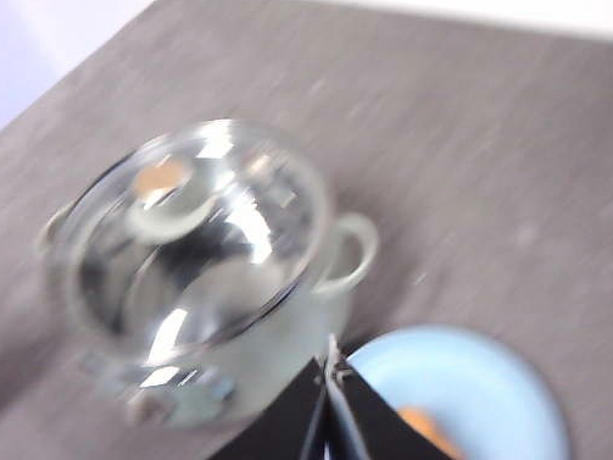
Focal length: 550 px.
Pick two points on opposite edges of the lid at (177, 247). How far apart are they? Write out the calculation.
Real span ≈ 22.7 cm
Edges: (78, 325), (299, 154)
Apparent span = √((299 - 78)² + (325 - 154)²) = 279 px
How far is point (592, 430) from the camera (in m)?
0.434
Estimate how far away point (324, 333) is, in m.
0.465
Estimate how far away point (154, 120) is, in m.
0.785
